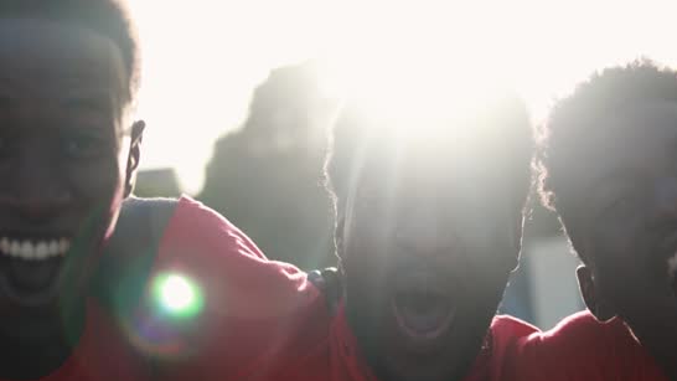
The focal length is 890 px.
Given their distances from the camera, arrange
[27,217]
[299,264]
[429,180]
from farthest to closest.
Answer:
[299,264], [429,180], [27,217]

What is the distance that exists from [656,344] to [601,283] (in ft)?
0.83

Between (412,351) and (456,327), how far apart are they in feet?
0.53

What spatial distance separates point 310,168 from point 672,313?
20846 mm

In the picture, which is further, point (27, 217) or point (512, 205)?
point (512, 205)

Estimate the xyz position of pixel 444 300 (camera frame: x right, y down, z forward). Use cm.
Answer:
(33, 35, 283)

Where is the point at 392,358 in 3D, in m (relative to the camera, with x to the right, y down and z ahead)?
(0.17, 0.52, 2.79)

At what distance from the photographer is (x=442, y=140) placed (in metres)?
2.89

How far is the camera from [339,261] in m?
3.03

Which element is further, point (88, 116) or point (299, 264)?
point (299, 264)

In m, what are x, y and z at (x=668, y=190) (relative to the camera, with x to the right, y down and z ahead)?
(1.02, 0.00, 2.79)

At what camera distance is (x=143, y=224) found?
288 centimetres

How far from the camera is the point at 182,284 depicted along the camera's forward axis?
2718 mm

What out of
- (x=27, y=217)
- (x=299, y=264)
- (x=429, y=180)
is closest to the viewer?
(x=27, y=217)

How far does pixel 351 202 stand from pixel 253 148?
22300 millimetres

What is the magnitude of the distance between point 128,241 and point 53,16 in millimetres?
745

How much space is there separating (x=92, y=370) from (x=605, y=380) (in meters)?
1.60

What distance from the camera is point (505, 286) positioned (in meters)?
2.96

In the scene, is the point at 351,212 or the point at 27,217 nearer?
the point at 27,217

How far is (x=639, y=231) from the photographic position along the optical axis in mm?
2832

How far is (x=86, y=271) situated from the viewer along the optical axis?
2.60 metres

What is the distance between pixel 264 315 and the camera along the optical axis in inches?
106

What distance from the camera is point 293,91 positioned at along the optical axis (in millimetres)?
24297
